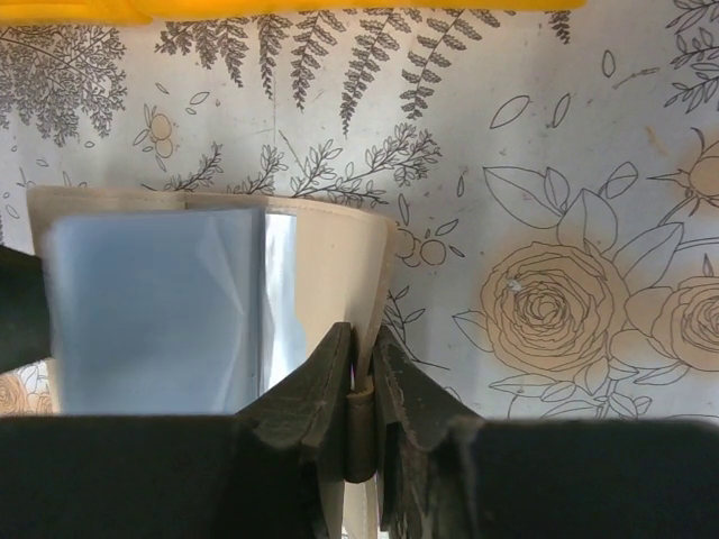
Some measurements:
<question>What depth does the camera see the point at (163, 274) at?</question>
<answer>I'd say 14.9 cm.</answer>
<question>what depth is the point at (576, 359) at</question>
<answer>The camera is 14.0 cm from the point at (576, 359).</answer>
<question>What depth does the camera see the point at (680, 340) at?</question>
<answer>The depth is 12.8 cm.</answer>
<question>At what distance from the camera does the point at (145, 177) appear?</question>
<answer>19.3 cm or so.</answer>
